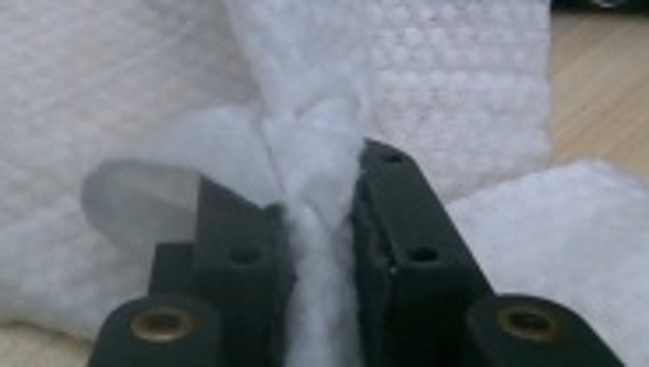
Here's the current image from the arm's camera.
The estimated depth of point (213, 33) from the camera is 0.105 m.
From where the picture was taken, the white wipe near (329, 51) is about 0.095 m away.
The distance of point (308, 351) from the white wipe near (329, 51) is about 0.038 m.
